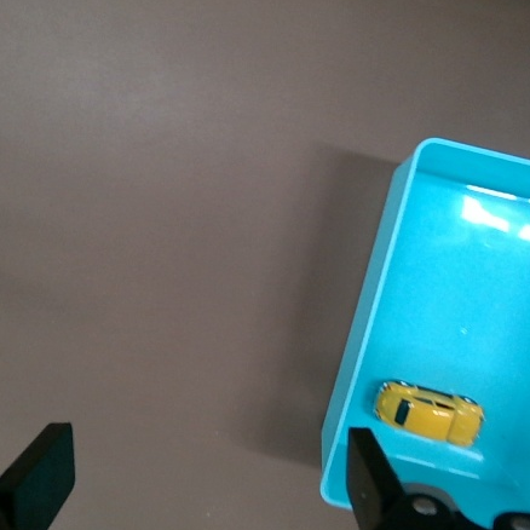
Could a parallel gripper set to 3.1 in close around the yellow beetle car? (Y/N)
Y.
